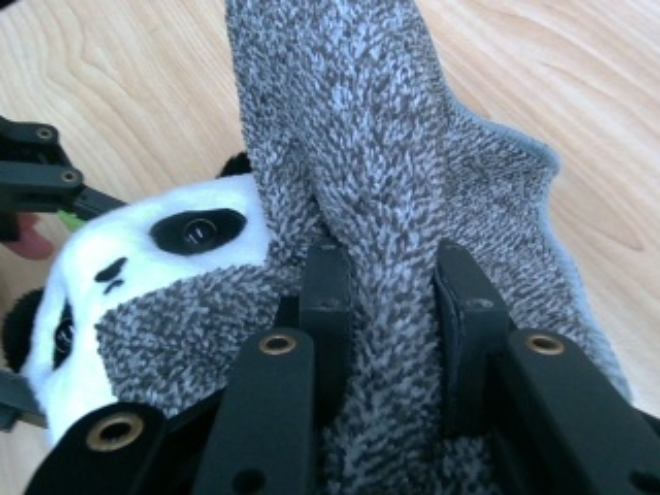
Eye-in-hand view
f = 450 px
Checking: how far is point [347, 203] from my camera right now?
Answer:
Approximately 9.1 cm
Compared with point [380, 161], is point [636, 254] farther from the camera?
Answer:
Yes
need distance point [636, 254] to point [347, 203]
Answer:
Approximately 17.3 cm
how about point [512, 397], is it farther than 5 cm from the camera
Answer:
Yes
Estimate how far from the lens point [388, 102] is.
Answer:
Approximately 9.1 cm
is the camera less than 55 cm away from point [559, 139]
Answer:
Yes
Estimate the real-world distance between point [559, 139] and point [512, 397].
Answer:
Approximately 20.0 cm
